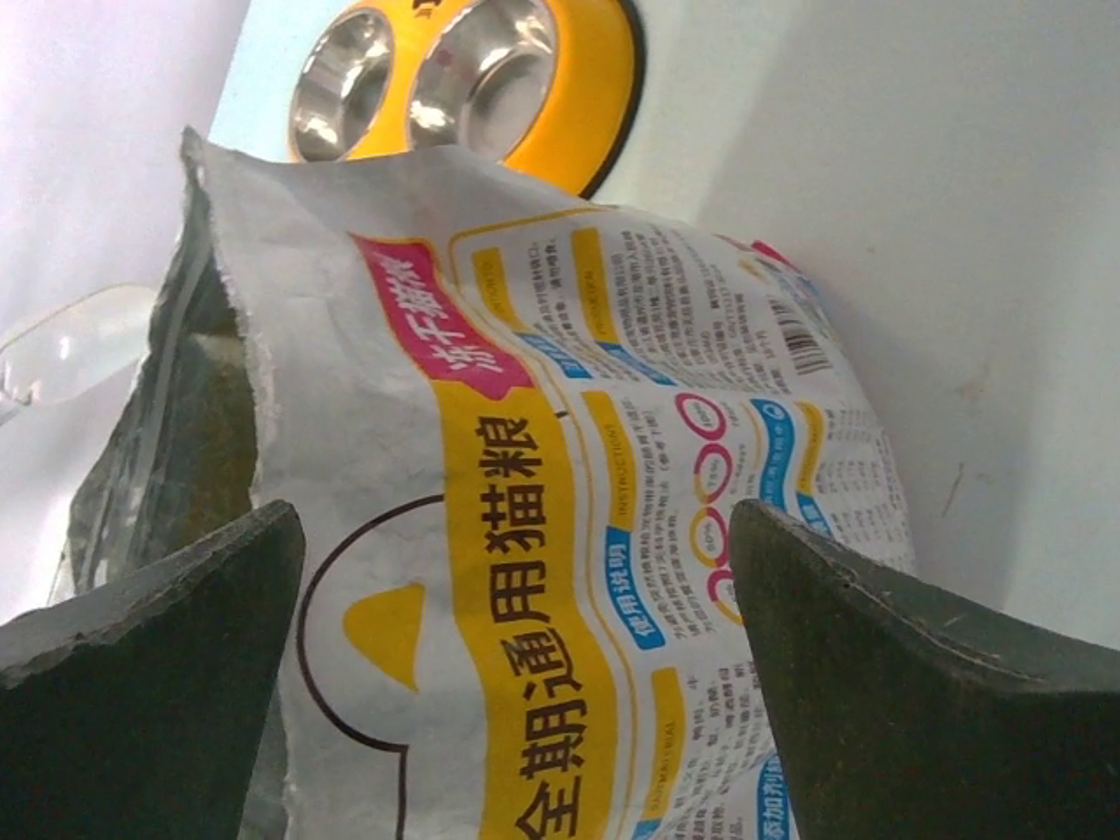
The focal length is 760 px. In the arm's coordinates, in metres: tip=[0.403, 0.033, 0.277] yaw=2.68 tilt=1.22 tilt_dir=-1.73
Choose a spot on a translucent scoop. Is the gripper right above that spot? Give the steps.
Translucent scoop: at (58, 357)
Going straight down, the gripper lands at: (883, 556)
Gap right in the picture ≈ -0.419 m
Gap up in the picture ≈ 0.131 m
Picture right, in the arm's axes = (cos(yaw), sin(yaw)) = (cos(2.68), sin(2.68)) = (-0.895, 0.445)
Picture up, in the arm's axes = (-sin(yaw), cos(yaw)) = (-0.445, -0.895)
Move = gap right × picture right + gap up × picture up = -0.419 × (-0.895, 0.445) + 0.131 × (-0.445, -0.895) = (0.317, -0.304) m
Goal = tip + move = (0.403, 0.033) + (0.317, -0.304) = (0.720, -0.271) m
Distance to move = √(0.317² + (-0.304)²) = 0.439 m
Lined up (within 0.02 m)? 0.439 ≥ 0.02, so no
